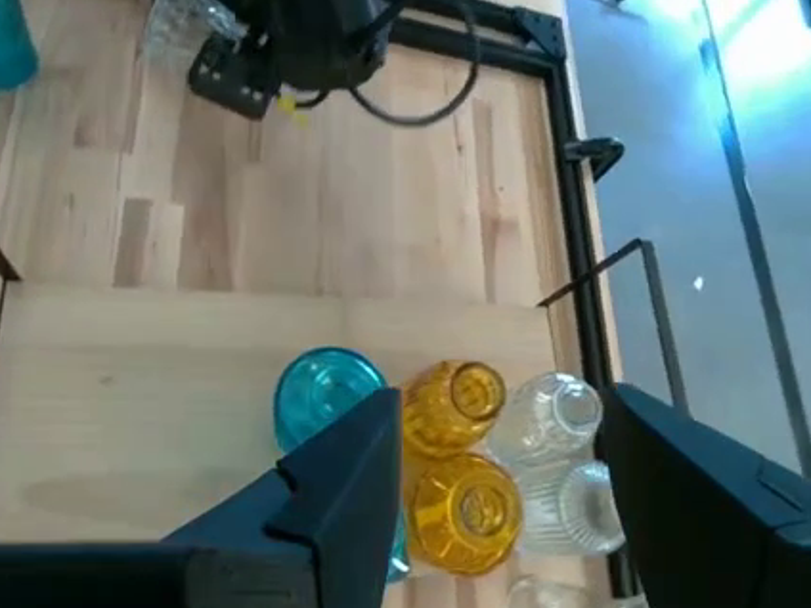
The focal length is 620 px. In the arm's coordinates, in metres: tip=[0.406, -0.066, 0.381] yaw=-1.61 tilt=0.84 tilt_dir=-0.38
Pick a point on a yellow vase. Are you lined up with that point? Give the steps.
Yellow vase: pixel (465, 513)
Going straight down, the gripper lands at: (271, 540)
Error right in the image ≈ 0.094 m
Error up in the image ≈ 0.010 m
Image right, in the arm's axes = (cos(yaw), sin(yaw)) = (cos(-1.61), sin(-1.61)) = (-0.039, -0.999)
Image up, in the arm's axes = (-sin(yaw), cos(yaw)) = (0.999, -0.039)
Move = error right × image right + error up × image up = 0.094 × (-0.039, -0.999) + 0.010 × (0.999, -0.039) = (0.006, -0.094) m
Goal = tip + move = (0.406, -0.066) + (0.006, -0.094) = (0.412, -0.160) m
Distance to move = √(0.006² + (-0.094)²) = 0.094 m
Lined up (within 0.02 m)? 0.094 ≥ 0.02, so no
